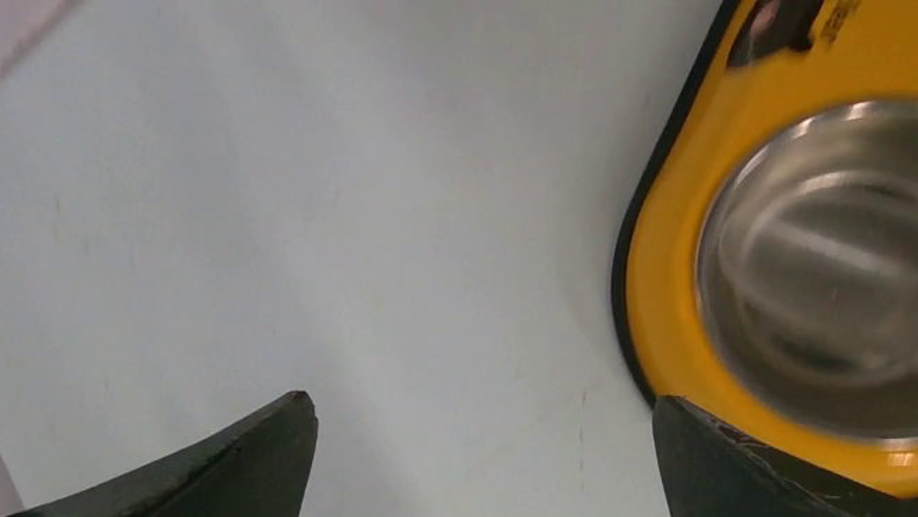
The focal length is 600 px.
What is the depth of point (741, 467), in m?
0.097
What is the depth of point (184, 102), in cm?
37.5
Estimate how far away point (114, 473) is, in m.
0.385
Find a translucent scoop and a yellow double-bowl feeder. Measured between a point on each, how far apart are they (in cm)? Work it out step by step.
Translucent scoop: pixel (907, 289), depth ≈ 25.6 cm
Yellow double-bowl feeder: pixel (888, 103), depth ≈ 23.8 cm
Difference in the image plane ≈ 7.6 cm
Depth difference = 25.6 - 23.8 = 1.8 cm
Total distance = sqrt(difference in the image plane^2 + depth difference^2) = sqrt(7.6^2 + 1.8^2) = 7.8 cm
